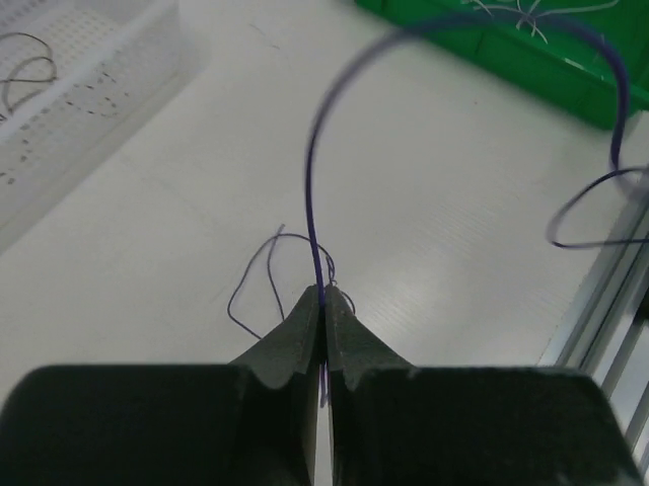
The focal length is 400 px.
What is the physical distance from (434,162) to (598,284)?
183 mm

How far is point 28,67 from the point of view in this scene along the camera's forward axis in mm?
452

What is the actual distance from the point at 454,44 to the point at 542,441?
495 millimetres

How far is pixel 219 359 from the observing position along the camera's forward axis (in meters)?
0.33

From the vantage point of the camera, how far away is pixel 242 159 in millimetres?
403

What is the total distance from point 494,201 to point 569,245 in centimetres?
7.7

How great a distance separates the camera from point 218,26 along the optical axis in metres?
0.47

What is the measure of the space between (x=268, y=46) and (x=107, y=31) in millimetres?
191

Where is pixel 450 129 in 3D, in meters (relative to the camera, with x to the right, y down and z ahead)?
(0.140, -0.128, 0.398)

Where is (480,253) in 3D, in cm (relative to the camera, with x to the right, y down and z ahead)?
(15.0, -0.1, 35.2)

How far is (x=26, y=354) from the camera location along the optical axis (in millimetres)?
343

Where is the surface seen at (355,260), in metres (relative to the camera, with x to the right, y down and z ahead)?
(0.037, 0.006, 0.357)

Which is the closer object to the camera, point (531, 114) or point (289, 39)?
point (531, 114)

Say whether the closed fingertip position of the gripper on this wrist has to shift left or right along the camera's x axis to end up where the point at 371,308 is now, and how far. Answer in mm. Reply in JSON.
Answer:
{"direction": "right", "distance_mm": 51}

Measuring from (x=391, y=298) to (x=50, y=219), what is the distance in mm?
333

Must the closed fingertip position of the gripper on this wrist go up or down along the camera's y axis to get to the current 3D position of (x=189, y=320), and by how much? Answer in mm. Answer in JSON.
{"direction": "down", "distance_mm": 40}

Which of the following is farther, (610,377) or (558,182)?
(558,182)

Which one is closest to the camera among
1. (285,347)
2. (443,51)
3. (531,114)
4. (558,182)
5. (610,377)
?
(285,347)

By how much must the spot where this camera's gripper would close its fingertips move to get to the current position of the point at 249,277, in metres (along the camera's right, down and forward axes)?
(-0.055, 0.004, 0.208)

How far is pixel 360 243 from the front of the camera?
14.26 inches

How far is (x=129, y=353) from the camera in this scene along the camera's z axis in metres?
0.34

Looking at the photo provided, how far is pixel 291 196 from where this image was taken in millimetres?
384

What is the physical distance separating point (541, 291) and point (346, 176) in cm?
20.4

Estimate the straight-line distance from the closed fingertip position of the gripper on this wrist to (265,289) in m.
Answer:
0.21

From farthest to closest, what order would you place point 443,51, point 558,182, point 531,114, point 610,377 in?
point 443,51
point 531,114
point 558,182
point 610,377

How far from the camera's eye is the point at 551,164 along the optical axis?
0.38m

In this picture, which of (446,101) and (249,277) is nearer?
(249,277)
